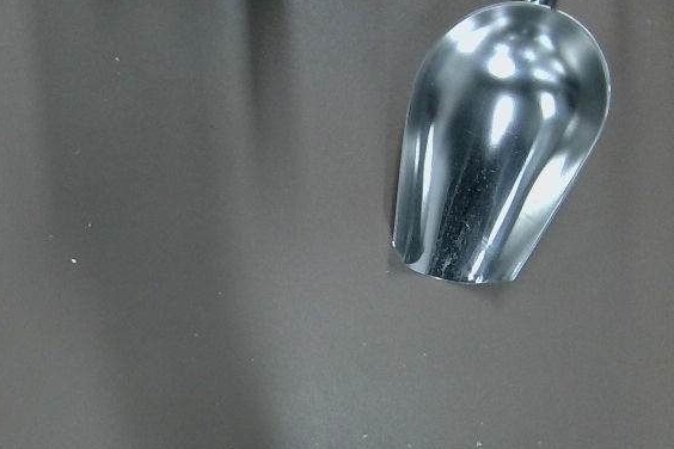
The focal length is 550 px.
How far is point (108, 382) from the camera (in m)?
0.330
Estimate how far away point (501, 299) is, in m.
0.322
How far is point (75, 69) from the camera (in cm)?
31.5
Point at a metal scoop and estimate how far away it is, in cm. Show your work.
Pixel: (496, 148)
Opposite edges: (419, 272), (558, 11)
Span in the image = √((558 - 419)² + (272 - 11)²) = 296 px
Real span ≈ 14.7 cm
Distance = focal length · real span / span in the image = 550 · 14.7 / 296 = 27.3 cm
